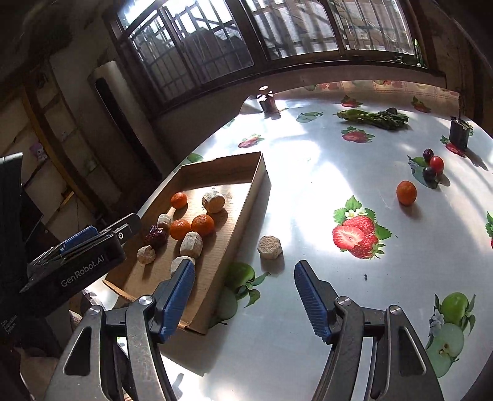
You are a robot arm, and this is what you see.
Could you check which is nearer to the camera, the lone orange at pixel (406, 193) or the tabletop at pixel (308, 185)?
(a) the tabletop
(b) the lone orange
b

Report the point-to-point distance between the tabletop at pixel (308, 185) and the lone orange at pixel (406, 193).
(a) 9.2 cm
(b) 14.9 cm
b

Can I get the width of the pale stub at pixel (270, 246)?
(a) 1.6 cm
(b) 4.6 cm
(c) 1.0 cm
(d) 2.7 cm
d

